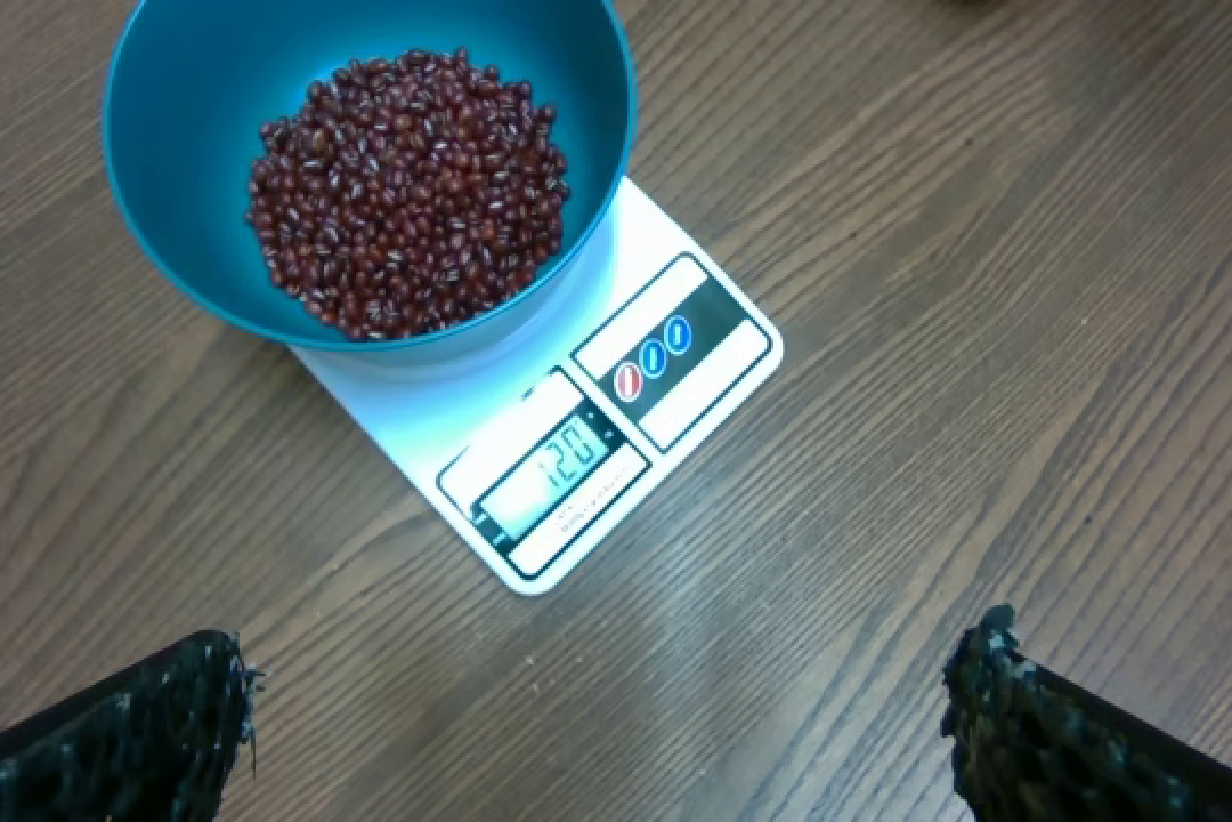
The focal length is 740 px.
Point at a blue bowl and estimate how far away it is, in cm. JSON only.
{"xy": [217, 58], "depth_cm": 26.6}
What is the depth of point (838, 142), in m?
0.350
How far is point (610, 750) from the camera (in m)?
0.290
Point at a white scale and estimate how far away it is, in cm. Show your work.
Position in the image: (541, 430)
Endpoints: (412, 479), (682, 231)
Apparent size = √((682 - 412)² + (479 - 231)²) = 367 px
True size ≈ 15.1 cm
Depth = focal length · true size / apparent size = 740 · 15.1 / 367 = 30.4 cm
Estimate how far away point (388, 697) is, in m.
0.292
